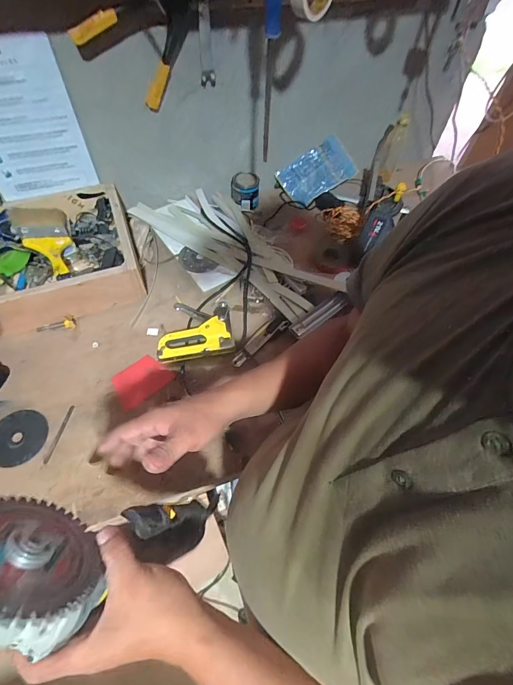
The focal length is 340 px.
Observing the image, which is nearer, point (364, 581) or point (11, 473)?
point (364, 581)

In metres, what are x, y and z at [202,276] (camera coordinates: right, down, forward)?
(-0.128, -0.154, 0.807)

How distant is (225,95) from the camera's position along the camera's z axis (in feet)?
2.726

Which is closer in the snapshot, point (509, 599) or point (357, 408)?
point (509, 599)

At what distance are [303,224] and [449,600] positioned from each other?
899mm

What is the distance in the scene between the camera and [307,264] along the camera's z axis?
857 millimetres

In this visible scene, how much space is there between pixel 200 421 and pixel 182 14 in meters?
0.742

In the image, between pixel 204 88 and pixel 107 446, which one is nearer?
pixel 107 446

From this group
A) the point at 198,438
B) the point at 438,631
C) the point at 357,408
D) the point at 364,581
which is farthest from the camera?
the point at 198,438

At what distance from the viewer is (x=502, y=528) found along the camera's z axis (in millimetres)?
163

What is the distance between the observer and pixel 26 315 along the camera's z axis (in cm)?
68.9

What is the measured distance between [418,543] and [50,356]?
0.720 m

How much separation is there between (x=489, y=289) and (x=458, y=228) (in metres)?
0.064

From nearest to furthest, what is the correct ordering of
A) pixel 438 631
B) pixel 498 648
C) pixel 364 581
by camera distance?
pixel 498 648 < pixel 438 631 < pixel 364 581

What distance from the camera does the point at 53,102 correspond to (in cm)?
68.1

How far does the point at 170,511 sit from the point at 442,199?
1.273ft

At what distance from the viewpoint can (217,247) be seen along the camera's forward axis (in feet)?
2.747

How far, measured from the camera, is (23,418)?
24.59 inches

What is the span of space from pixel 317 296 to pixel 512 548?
0.641 metres

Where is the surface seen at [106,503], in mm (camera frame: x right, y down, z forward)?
(-245, 262, 561)

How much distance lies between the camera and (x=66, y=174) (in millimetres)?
798

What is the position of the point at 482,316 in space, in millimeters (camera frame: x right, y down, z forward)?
(135, -16, 205)

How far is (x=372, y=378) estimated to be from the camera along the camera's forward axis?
0.837 feet
